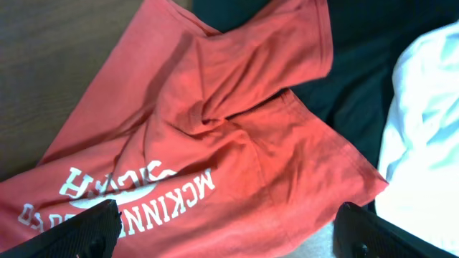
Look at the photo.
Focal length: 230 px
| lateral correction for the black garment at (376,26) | right |
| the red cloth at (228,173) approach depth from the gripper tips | 204 mm |
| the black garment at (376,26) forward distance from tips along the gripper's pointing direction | 252 mm |
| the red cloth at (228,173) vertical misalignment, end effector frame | down by 125 mm |
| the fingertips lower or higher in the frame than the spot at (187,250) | higher |
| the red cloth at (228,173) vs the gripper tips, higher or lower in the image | higher |
